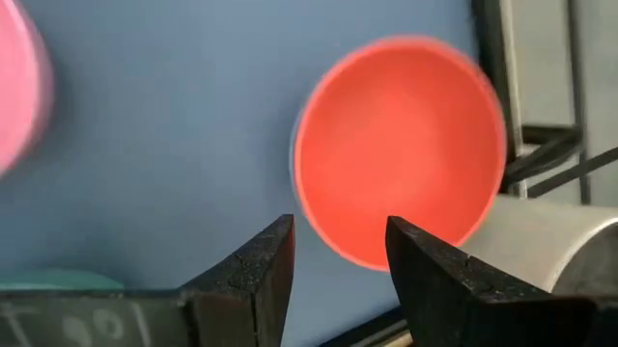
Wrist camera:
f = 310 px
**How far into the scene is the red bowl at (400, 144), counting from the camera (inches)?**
approx. 10.5 inches

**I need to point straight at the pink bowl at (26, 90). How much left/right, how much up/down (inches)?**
6.2 inches to the left, 1.6 inches up

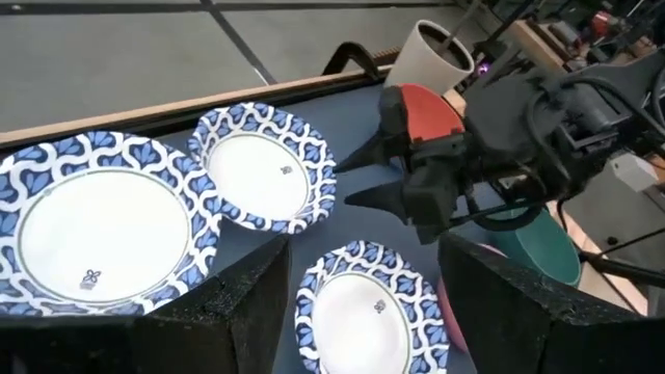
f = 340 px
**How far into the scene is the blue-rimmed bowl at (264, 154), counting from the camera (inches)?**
approx. 18.1 inches

